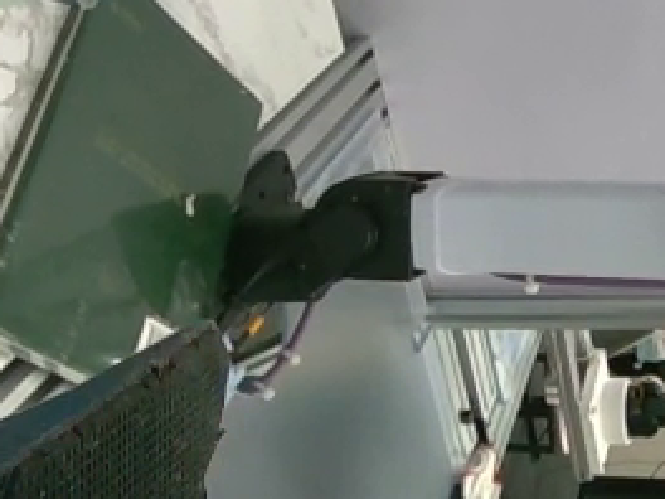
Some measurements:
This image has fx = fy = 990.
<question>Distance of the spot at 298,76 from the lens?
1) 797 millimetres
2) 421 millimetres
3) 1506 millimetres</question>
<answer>1</answer>
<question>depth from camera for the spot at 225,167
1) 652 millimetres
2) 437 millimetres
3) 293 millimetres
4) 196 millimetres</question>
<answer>1</answer>
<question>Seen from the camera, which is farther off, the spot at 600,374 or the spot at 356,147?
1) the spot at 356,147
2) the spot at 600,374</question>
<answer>2</answer>
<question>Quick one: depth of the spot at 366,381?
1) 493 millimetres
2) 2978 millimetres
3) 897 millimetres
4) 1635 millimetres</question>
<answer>3</answer>
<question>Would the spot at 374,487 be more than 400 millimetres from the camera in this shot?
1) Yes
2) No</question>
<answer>1</answer>
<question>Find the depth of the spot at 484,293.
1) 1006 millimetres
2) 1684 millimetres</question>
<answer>1</answer>
